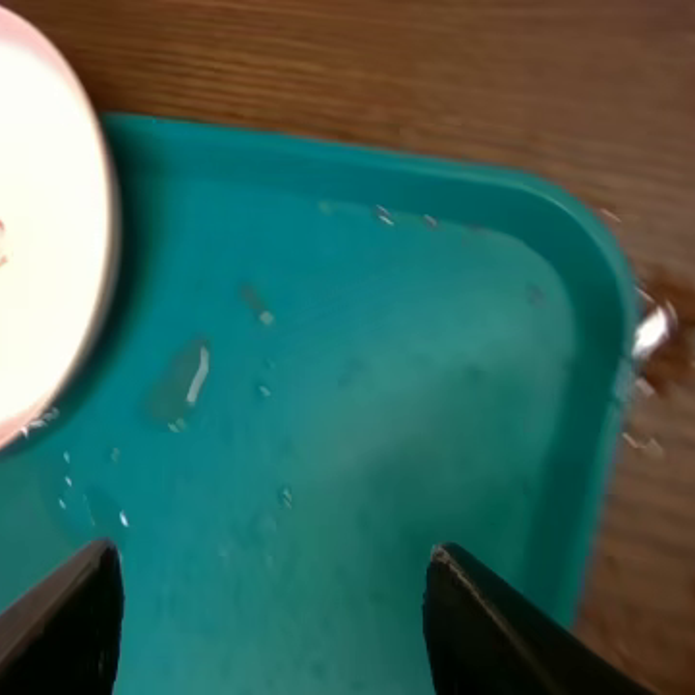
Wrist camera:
**How much left-right adjustment before the fingers are lined up with the tray at <392, 404>, in millimeters?**
Right 39 mm.

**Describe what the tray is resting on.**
The tray is on a brown wooden surface.

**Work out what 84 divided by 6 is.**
14

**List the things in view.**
There is a teal tray with water drops, part of a pale round dish, a brown wooden surface with some liquid on it, and two dark gripper fingers.

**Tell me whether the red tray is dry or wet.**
The tray is teal, and it's wet.

**What's the approach distance from the fingertips to the tray at <392, 404>, in millimeters?**
107 mm.

